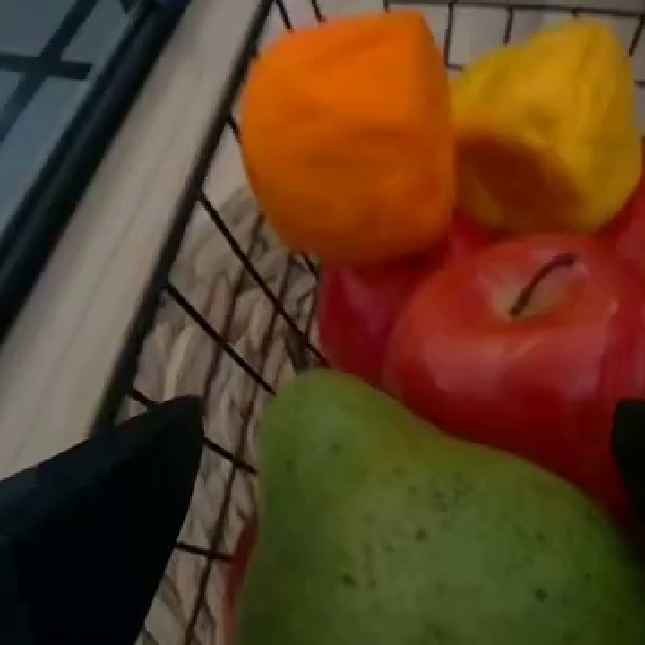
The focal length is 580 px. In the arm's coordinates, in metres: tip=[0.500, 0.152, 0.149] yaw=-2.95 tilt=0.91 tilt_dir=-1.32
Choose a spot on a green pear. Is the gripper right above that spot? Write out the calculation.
Green pear: at (436, 527)
Spot straight below the gripper: (419, 429)
Gap right in the image ≈ 0.001 m
Gap up in the image ≈ -0.021 m
Image right, in the arm's axes = (cos(yaw), sin(yaw)) = (cos(-2.95), sin(-2.95)) = (-0.982, -0.190)
Image up, in the arm's axes = (-sin(yaw), cos(yaw)) = (0.190, -0.982)
Move = gap right * image right + gap up * image up = 0.001 * (-0.982, -0.190) + (-0.021) * (0.190, -0.982) = (-0.005, 0.020) m
Target = tip + move = (0.500, 0.152) + (-0.005, 0.020) = (0.495, 0.172) m
Length of the move = sqrt((-0.005)^2 + 0.020^2) = 0.021 m
Lined up (within 0.02 m)? 0.021 >= 0.02, so no
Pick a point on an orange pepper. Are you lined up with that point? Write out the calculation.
Orange pepper: at (348, 131)
Spot straight below the gripper: (419, 429)
Gap right in the image ≈ -0.015 m
Gap up in the image ≈ 0.077 m
Image right, in the arm's axes = (cos(yaw), sin(yaw)) = (cos(-2.95), sin(-2.95)) = (-0.982, -0.190)
Image up, in the arm's axes = (-sin(yaw), cos(yaw)) = (0.190, -0.982)
Move = gap right * image right + gap up * image up = -0.015 * (-0.982, -0.190) + 0.077 * (0.190, -0.982) = (0.029, -0.073) m
Target = tip + move = (0.500, 0.152) + (0.029, -0.073) = (0.529, 0.079) m
Length of the move = sqrt(0.029^2 + (-0.073)^2) = 0.079 m
Lined up (within 0.02 m)? 0.079 >= 0.02, so no
